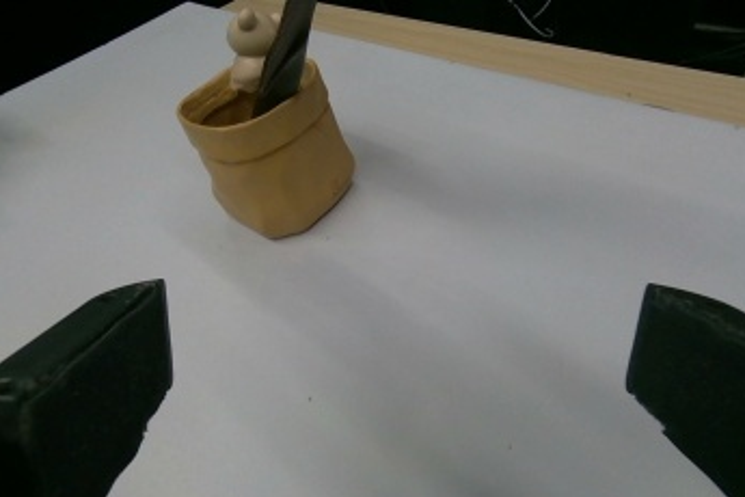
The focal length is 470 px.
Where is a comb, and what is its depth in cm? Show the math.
Location: (286, 50)
Edges: (268, 53), (304, 62)
Size in the image = √((304 − 268)² + (62 − 53)²) = 37 px
Actual size ≈ 1.7 cm
Distance = focal length × actual size / size in the image = 470 × 1.7 / 37 = 21.6 cm
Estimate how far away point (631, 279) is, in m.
0.215
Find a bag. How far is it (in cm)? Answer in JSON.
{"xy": [268, 152], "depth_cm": 23.0}
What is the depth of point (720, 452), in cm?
7.0
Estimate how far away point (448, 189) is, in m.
0.279
